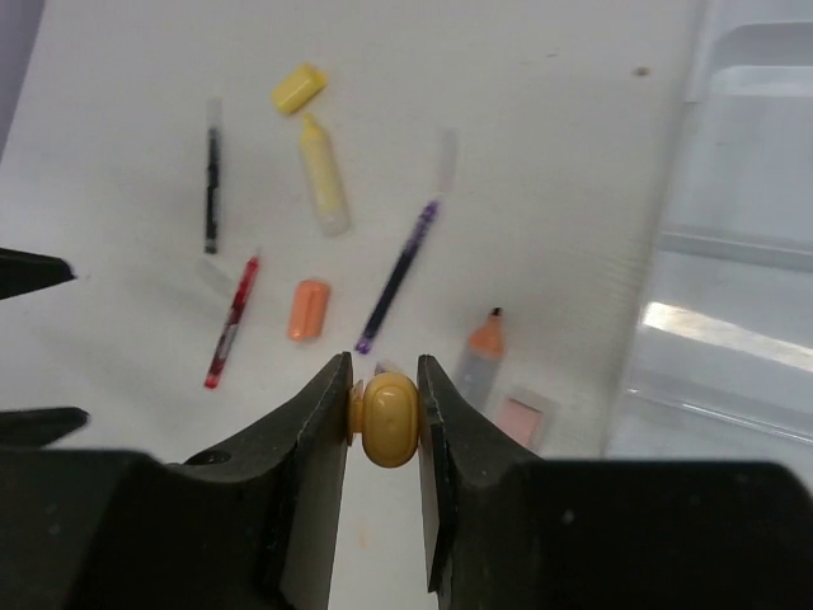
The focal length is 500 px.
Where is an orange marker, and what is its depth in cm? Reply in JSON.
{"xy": [484, 350], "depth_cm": 30.1}
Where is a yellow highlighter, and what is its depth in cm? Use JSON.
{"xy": [314, 140], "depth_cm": 37.6}
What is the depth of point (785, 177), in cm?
24.7
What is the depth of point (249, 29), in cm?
43.6
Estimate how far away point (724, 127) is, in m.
0.261
